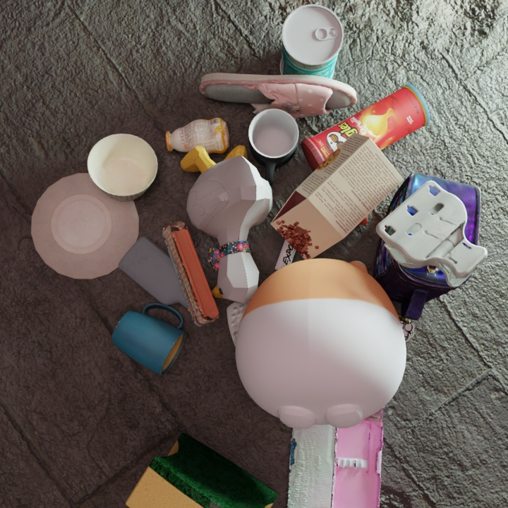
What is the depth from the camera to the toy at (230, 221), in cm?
106.8
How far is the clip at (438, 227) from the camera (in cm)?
94.2
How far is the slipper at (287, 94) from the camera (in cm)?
112.0
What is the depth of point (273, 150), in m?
1.076
